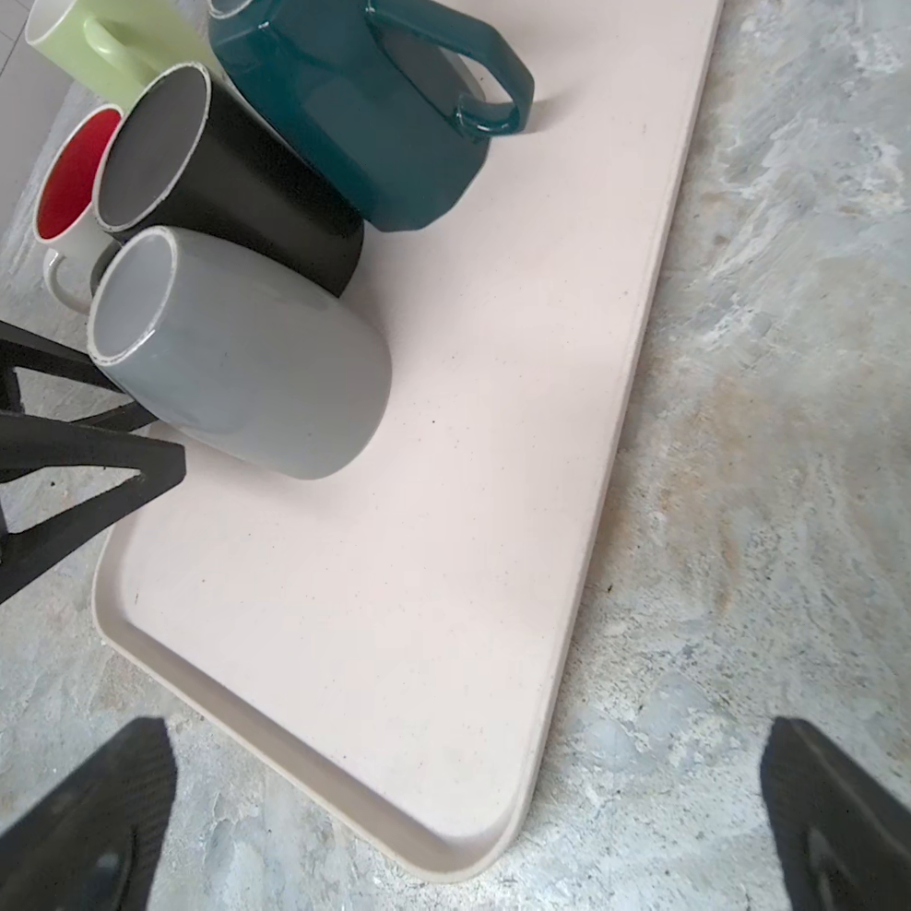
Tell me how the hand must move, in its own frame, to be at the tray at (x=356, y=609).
48mm to the left, 106mm down, 134mm forward
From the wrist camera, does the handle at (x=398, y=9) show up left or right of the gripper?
left
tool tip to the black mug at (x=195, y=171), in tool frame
115mm to the left, 49mm up, 205mm forward
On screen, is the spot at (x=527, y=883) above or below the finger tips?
below
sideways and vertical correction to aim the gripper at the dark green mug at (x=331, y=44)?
54mm to the left, 92mm up
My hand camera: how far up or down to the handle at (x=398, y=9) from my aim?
103mm up
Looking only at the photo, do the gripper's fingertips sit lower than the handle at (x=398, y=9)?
yes
